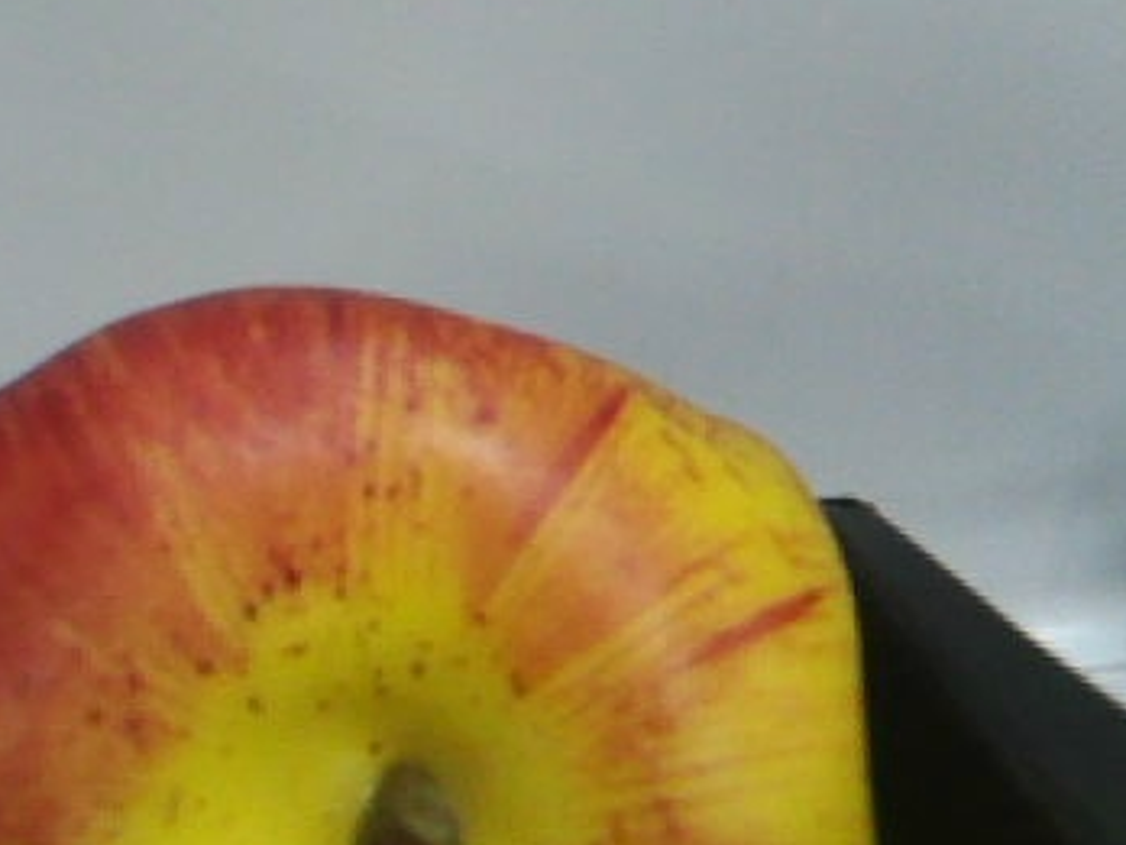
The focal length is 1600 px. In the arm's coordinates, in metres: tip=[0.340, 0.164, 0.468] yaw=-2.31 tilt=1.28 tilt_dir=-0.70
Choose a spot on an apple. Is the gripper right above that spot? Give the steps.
Apple: pixel (347, 678)
Where the gripper would land: (372, 607)
Error right in the image ≈ 0.001 m
Error up in the image ≈ -0.025 m
Image right, in the arm's axes = (cos(yaw), sin(yaw)) = (cos(-2.31), sin(-2.31)) = (-0.674, -0.739)
Image up, in the arm's axes = (-sin(yaw), cos(yaw)) = (0.739, -0.674)
Move = error right · image right + error up · image up = 0.001 · (-0.674, -0.739) + (-0.025) · (0.739, -0.674) = (-0.019, 0.016) m
Target = tip + move = (0.340, 0.164) + (-0.019, 0.016) = (0.321, 0.180) m
Length of the move = √((-0.019)² + 0.016²) = 0.025 m
Lined up (within 0.02 m)? 0.025 ≥ 0.02, so no
